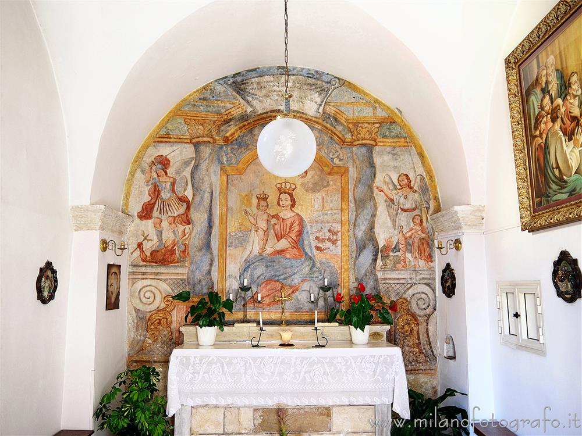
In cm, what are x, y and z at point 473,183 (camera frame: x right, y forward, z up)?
(199, 538, 38)

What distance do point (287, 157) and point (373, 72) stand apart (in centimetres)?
247

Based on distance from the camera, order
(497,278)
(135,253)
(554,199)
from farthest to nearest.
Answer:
(135,253) > (497,278) > (554,199)

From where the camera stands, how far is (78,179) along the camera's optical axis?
528 cm

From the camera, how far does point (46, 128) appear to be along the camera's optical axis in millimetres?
4766

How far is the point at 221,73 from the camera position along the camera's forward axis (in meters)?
6.36

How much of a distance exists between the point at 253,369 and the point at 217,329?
0.86 metres

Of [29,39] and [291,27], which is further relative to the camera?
[291,27]

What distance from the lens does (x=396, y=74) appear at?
568 centimetres

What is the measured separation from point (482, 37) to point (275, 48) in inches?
93.3

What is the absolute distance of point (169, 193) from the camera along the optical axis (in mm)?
6332

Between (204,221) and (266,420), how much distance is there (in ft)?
8.22

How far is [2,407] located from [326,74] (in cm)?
511

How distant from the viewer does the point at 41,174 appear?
15.1 ft

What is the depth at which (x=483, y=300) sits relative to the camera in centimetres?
540

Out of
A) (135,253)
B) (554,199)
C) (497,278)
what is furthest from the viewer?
(135,253)

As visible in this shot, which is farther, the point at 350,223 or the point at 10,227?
the point at 350,223

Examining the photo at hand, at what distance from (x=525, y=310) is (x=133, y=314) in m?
4.45

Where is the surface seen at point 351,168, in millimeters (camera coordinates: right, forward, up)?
(791, 6477, 653)

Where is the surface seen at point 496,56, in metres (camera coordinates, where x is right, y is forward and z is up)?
(2.08, 5.00, 1.64)

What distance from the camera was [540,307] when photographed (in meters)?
4.18

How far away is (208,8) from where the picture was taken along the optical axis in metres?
4.90

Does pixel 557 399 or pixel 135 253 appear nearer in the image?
pixel 557 399
